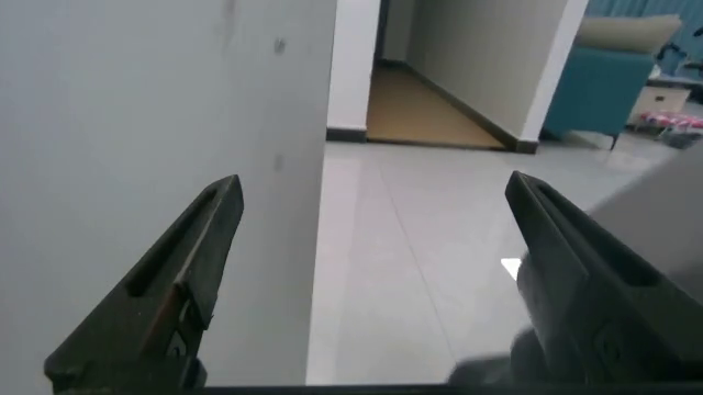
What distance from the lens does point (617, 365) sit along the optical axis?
0.249ft

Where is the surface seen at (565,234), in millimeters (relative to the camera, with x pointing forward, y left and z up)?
(95, -58, -9)

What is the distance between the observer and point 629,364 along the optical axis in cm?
7.3

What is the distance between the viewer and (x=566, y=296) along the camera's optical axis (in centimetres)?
9.1

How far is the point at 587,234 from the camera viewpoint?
0.093 m

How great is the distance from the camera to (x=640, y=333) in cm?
7.0

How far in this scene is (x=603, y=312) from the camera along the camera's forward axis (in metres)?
0.079

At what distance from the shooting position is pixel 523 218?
0.115 m

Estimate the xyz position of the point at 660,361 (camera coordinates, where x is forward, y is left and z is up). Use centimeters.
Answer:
(6.6, -5.9, -3.0)

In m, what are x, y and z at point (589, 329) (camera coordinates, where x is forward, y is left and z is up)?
(0.083, -0.057, -0.030)

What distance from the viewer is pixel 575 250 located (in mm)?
89

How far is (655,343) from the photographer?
0.067 metres
